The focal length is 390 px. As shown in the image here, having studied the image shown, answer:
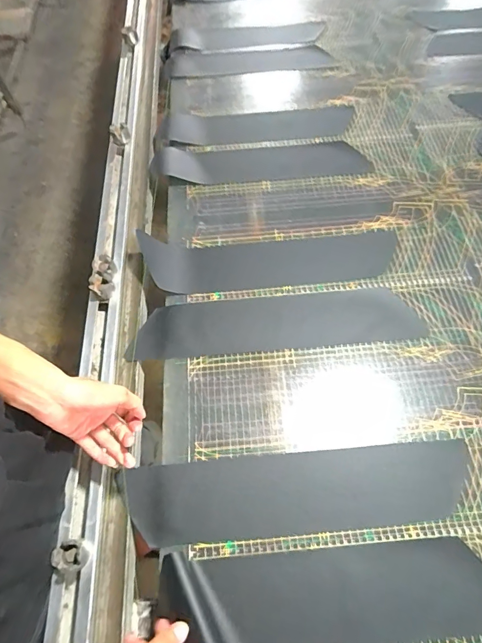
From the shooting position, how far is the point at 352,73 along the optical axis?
964 mm

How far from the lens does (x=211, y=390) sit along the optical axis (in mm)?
590

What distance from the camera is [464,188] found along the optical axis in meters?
0.748

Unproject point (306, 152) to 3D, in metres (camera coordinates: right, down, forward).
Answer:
(0.143, -0.362, 0.860)

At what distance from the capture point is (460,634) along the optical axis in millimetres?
415

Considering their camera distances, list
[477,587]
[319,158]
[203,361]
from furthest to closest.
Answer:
[319,158]
[203,361]
[477,587]

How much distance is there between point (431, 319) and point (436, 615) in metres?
0.413

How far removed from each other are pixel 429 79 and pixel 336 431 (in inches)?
33.00

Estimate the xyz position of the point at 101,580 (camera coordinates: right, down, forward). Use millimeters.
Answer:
(-174, 325, 463)

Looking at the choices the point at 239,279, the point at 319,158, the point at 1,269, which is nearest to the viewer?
the point at 239,279

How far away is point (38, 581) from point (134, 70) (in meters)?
1.085

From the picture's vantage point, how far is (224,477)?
0.527 meters

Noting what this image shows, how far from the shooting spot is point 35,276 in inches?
65.89

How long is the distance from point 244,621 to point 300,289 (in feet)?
1.613

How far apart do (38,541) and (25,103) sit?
235.6 centimetres

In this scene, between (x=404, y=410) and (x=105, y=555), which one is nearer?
(x=105, y=555)

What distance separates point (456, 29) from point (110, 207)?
0.924m

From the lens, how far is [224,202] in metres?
0.797

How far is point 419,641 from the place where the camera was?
413 millimetres

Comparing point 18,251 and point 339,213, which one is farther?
point 18,251

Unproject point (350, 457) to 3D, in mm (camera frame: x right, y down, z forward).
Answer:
(155, 193, 527)

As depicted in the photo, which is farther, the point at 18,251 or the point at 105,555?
the point at 18,251

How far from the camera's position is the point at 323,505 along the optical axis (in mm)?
497
